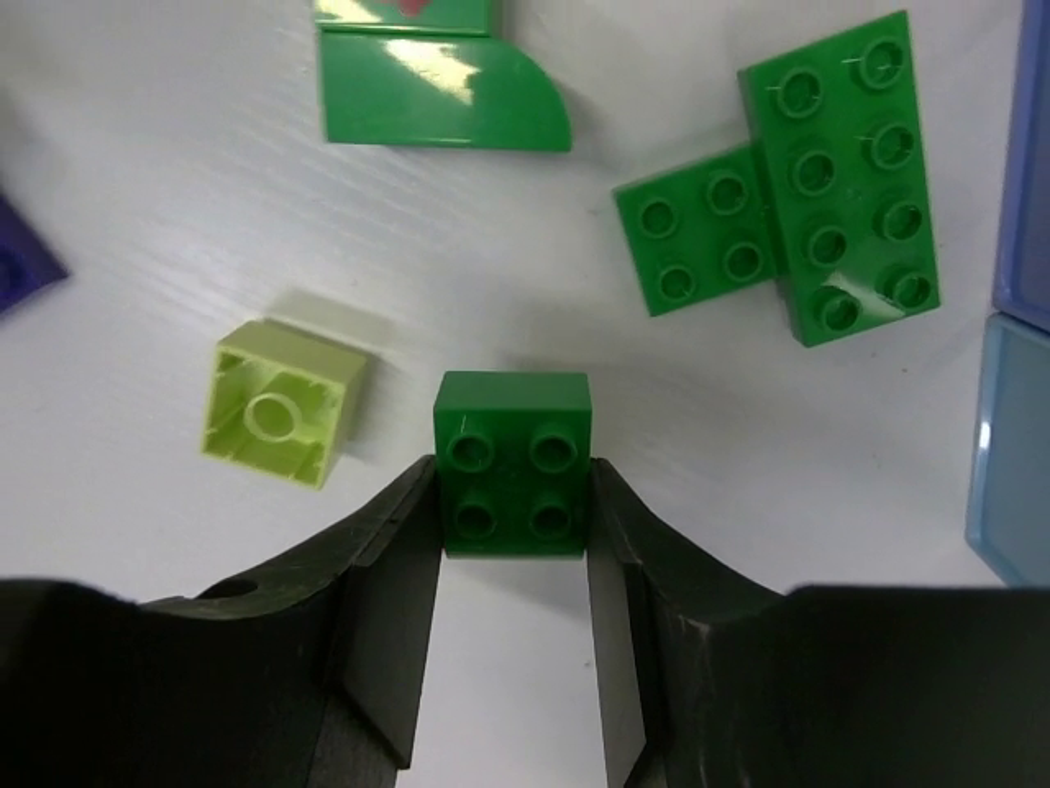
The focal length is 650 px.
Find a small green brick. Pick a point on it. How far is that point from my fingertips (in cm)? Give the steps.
Where the fingertips would meet: pixel (514, 472), depth ≈ 14.9 cm
Small green brick: pixel (512, 430), depth ≈ 12.8 cm
Ahead = object depth - fingertip depth = 12.8 - 14.9 = -2.1 cm
Right of the fingertips ≈ 0.1 cm
Down from the fingertips ≈ -1.1 cm
Total distance = √(ahead² + right² + down²) = √((-2.1)² + 0.1² + (-1.1)²) = 2.4 cm
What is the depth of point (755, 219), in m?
0.15
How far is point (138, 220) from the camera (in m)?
0.16
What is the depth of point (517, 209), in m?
0.16
